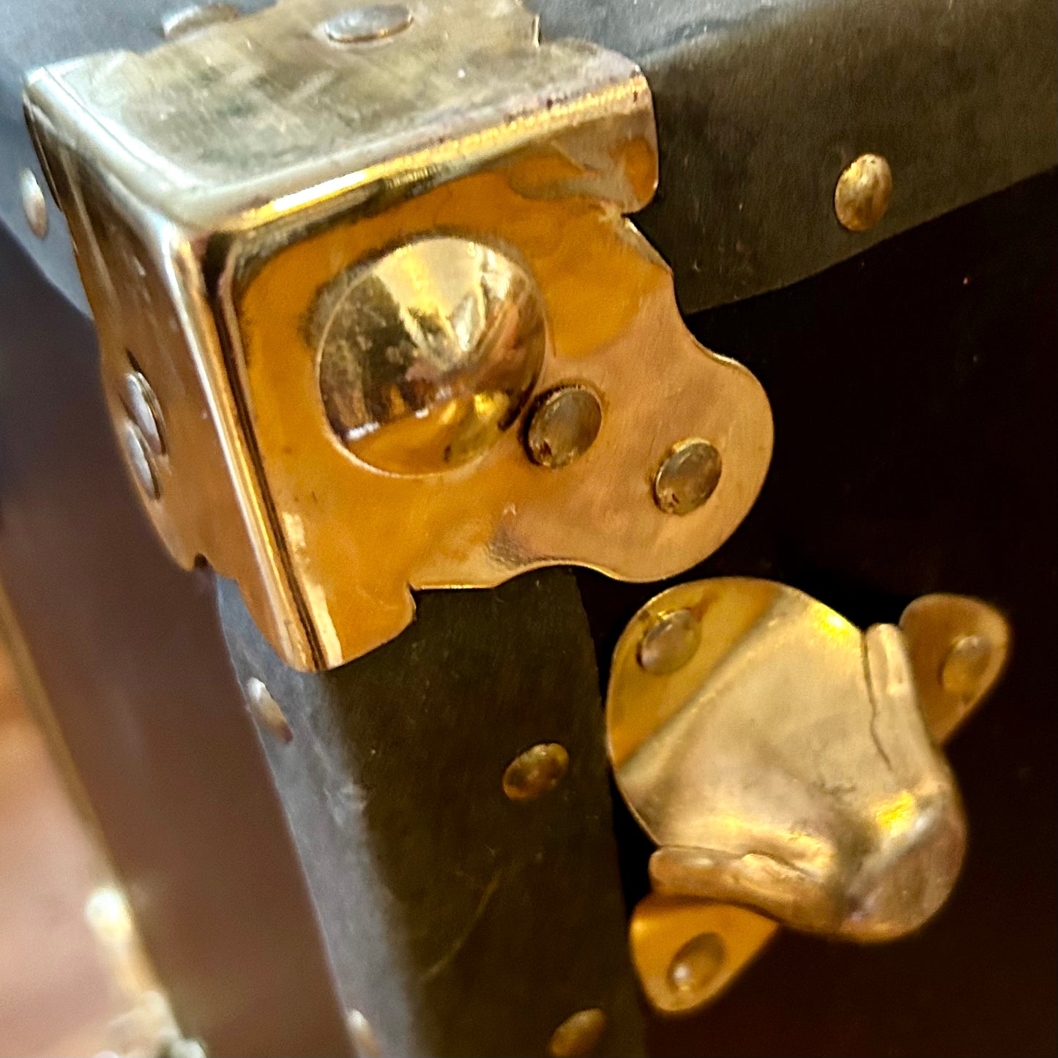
the brass clasp hardware at (x=787, y=768) broader than 7.7cm
Answer: No.
Please report the distance between the lens and the small brass rivet at (x=144, y=411).
Answer: Approx. 23.3cm.
How long is it, the small brass rivet at (x=144, y=411)?
Answer: Approx. 1.0cm.
